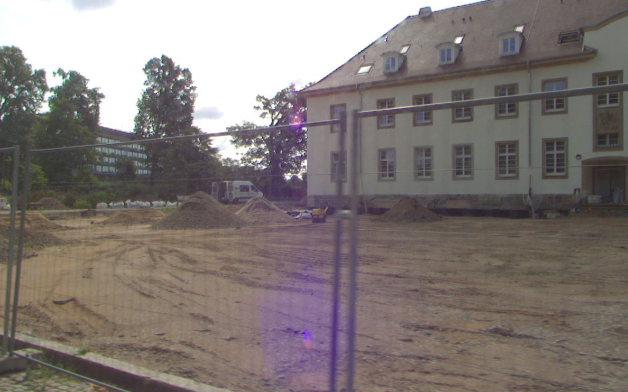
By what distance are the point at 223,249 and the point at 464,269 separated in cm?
793

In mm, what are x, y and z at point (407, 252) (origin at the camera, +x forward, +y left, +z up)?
(16173, -2881, -1675)

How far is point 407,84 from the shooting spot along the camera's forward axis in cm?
3940

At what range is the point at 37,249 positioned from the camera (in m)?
17.3

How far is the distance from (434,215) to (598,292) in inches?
838

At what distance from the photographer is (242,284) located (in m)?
10.7

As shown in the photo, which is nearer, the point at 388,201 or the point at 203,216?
the point at 203,216

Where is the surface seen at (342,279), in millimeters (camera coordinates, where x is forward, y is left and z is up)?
(11600, -626, -1782)

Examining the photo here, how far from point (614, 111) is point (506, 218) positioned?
9.13 metres

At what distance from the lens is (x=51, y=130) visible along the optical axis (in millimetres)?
77406

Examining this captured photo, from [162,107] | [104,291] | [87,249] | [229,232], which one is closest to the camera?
[104,291]

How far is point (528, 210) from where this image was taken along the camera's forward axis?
34906mm

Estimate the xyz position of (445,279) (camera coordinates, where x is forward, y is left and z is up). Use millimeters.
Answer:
(11377, -2849, -1740)

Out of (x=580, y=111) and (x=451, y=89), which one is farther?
(x=451, y=89)

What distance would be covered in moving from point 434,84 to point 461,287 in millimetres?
30497

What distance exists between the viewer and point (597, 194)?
33.8 meters

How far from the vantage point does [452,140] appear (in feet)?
124

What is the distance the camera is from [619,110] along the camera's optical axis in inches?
1267

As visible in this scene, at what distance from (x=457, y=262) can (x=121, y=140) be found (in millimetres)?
11213

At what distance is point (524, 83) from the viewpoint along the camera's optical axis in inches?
1381

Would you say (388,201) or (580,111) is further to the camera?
(388,201)

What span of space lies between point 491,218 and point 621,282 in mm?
22062

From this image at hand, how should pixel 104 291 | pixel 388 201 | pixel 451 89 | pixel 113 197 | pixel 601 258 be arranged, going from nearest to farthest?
pixel 104 291
pixel 601 258
pixel 451 89
pixel 388 201
pixel 113 197
